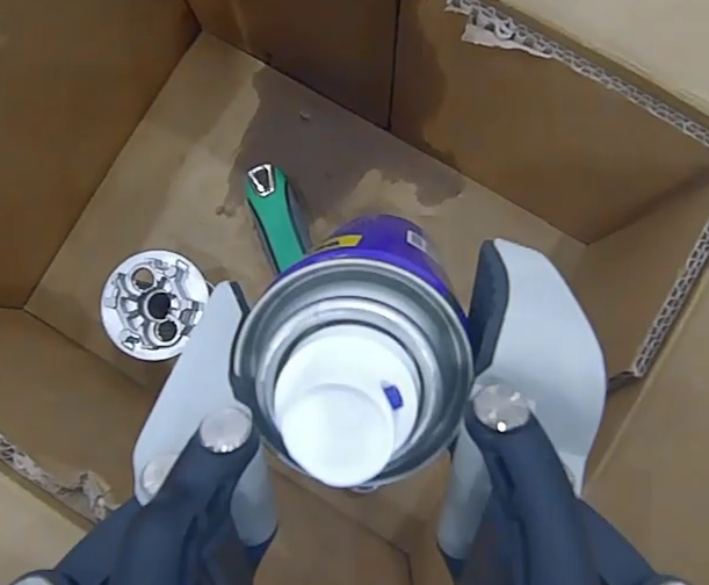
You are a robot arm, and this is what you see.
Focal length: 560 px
> From this vantage point, how far off is point 636,450? Roughly is fine.
18 cm.
> From this vantage point, how far off is point 542,242? Roughly is fine.
34 cm.
> From this vantage point, how far off is point 427,493? Roughly is fine.
34 cm.
> From this vantage point, how far off is point 127,391? Roughly is fine.
33 cm.
> From this vantage point, how far off is point 84,351? Roughly is fine.
35 cm.
> From this vantage point, how far off is point 282,12? Roughly is fine.
28 cm.
> Calculate the distance from point 427,493 to point 127,391. Roughly is fine.
18 cm.
> How far is point 282,12 located from point 84,351? Roughly is fine.
23 cm.
